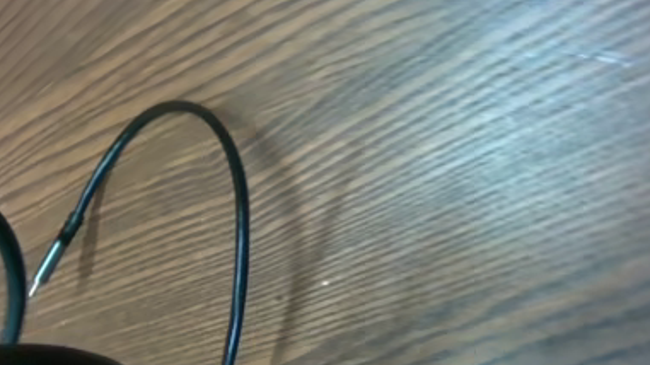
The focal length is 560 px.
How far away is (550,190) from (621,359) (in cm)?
5.8

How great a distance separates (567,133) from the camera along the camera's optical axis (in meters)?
0.182

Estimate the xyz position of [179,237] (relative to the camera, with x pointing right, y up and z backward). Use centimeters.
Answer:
(-6.7, -2.6, -25.2)

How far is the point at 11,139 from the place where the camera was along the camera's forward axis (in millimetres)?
300

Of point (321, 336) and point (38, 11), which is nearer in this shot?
point (321, 336)

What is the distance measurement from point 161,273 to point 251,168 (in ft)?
0.234

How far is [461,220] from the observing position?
7.77 inches

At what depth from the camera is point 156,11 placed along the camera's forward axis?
9.93 inches

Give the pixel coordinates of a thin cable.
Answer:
(241, 234)

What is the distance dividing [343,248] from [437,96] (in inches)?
2.66

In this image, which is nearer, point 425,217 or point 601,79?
point 601,79

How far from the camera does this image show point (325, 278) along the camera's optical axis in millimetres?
221

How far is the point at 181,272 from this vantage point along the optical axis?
0.252m

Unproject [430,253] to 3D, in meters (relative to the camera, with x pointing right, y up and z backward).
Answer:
(0.038, -0.026, -0.202)

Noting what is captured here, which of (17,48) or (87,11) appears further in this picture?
(17,48)

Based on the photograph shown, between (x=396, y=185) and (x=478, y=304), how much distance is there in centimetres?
5.2

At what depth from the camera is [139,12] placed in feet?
0.843

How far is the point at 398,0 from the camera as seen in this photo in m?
0.204
